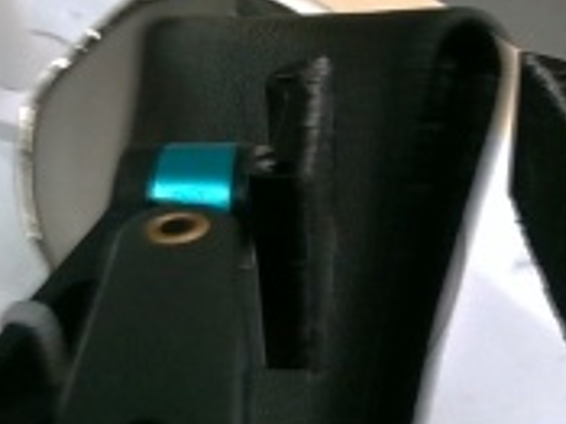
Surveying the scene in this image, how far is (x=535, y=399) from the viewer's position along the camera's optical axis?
0.279 metres

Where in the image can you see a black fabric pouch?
(396, 218)

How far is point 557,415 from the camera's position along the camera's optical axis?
0.903 ft

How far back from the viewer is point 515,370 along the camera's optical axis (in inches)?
11.22

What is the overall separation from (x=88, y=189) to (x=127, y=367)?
0.648ft

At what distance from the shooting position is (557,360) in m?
0.286

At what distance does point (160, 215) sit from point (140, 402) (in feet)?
0.091

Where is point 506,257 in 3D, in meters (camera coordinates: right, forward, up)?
(0.101, 0.311, -0.020)

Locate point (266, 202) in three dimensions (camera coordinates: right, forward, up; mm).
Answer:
(-2, 84, 1)

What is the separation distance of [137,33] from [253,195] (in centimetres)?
18.2

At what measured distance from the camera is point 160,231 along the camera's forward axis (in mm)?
78

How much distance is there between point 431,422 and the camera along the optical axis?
275 millimetres

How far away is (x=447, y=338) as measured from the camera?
0.958 feet

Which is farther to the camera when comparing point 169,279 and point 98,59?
point 98,59

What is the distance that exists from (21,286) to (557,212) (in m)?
0.256

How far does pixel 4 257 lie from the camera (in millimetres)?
310
